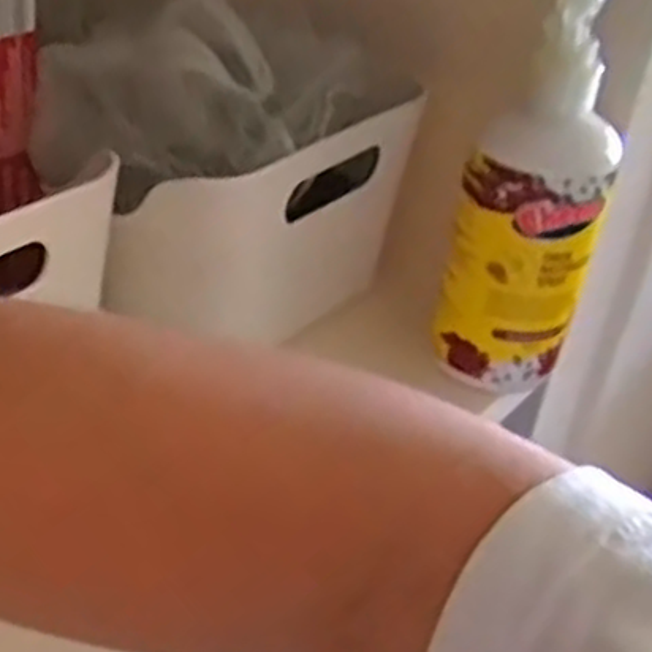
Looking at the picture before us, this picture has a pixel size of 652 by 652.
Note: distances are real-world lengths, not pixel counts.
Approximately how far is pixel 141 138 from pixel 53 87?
3.8cm

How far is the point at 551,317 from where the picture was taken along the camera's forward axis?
445 mm

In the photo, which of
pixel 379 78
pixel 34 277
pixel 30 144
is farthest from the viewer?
pixel 379 78

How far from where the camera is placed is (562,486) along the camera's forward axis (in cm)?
23.3

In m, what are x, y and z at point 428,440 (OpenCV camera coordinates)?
(0.023, 0.026, 0.236)

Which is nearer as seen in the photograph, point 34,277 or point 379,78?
point 34,277

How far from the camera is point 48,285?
37.3 cm

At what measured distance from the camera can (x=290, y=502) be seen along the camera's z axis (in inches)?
8.62

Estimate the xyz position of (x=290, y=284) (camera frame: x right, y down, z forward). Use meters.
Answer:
(-0.015, -0.017, 0.442)

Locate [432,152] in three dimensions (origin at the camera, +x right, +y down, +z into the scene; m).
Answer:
(0.052, -0.084, 0.517)

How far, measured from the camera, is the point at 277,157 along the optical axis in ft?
1.36

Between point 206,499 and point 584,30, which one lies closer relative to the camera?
point 206,499

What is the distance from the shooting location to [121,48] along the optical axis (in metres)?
0.39

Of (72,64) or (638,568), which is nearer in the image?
(638,568)

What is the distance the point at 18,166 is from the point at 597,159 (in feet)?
0.76

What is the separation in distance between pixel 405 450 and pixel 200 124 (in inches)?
8.36

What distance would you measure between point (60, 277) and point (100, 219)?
3.1 cm

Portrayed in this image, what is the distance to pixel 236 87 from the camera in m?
0.41

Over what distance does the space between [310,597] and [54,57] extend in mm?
249

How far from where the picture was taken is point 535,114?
16.67 inches

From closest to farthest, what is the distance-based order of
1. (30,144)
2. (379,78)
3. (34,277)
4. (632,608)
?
(632,608)
(34,277)
(30,144)
(379,78)

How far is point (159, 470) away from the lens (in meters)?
0.21

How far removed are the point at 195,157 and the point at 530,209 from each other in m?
0.13
